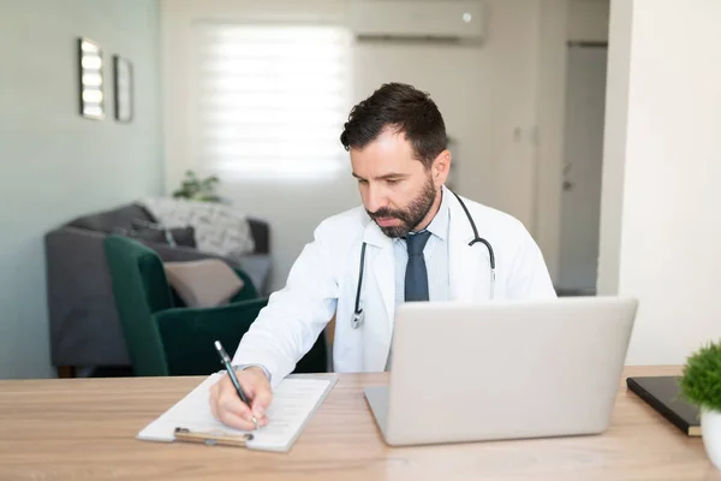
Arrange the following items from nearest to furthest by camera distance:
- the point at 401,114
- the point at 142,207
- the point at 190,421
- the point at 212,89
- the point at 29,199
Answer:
the point at 190,421
the point at 401,114
the point at 29,199
the point at 142,207
the point at 212,89

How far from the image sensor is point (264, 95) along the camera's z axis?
19.9 ft

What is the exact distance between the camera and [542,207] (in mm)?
6031

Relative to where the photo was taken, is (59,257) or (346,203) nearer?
(59,257)

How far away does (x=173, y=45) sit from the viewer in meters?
5.96

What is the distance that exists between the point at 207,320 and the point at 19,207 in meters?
1.22

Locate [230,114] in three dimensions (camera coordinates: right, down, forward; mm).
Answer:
(-1184, -1141, 6059)

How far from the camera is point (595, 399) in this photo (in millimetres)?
1033

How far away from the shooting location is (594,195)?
6.19 meters

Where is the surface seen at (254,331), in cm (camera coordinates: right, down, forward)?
(-22, 19, 138)

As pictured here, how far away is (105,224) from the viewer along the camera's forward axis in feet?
12.7

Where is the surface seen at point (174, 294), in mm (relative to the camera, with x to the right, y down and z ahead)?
(-817, 235, 2936)

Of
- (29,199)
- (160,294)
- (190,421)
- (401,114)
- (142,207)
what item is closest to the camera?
(190,421)

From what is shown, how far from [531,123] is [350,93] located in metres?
1.68

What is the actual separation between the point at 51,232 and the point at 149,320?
1.23 metres

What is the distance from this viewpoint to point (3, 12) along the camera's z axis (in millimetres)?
2910

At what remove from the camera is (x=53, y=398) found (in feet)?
4.02

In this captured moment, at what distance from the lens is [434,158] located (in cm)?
155

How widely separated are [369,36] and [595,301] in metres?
5.39

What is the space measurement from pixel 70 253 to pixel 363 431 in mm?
2703

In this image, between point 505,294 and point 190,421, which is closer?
point 190,421

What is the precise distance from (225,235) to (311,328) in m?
3.72
